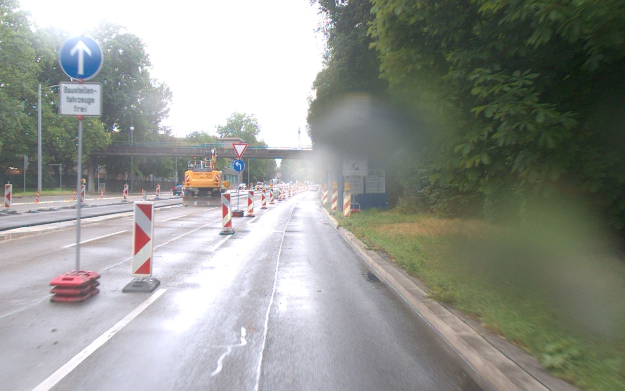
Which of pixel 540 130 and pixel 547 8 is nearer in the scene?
pixel 547 8

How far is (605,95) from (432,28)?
2882mm

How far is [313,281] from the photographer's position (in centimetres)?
1152

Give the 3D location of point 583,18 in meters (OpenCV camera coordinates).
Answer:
(3.08, -1.91, 7.91)

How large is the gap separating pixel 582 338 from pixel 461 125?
16.2 feet

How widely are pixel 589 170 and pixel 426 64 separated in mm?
2971

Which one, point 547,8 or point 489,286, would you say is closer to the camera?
point 547,8

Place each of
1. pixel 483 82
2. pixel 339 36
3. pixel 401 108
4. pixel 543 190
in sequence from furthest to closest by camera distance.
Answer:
pixel 339 36
pixel 401 108
pixel 543 190
pixel 483 82

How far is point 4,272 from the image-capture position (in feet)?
39.2

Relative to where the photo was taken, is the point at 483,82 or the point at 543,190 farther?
the point at 543,190

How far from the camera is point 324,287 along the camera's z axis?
1088 centimetres

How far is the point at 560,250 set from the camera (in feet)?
36.9

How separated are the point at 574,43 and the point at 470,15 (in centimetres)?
164

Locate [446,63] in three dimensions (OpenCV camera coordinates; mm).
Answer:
(2274, -2131, 11749)

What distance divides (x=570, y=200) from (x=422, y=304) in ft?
10.6

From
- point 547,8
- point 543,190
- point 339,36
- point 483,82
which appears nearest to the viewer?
point 547,8

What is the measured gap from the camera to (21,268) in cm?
1246

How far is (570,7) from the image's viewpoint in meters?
8.11

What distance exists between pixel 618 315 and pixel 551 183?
2.92 meters

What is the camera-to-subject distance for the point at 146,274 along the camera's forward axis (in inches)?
409

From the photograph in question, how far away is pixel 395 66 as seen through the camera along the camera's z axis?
11531 mm

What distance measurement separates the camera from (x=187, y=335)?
24.0 ft

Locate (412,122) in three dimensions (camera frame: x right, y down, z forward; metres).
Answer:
(1.74, -1.21, 12.12)
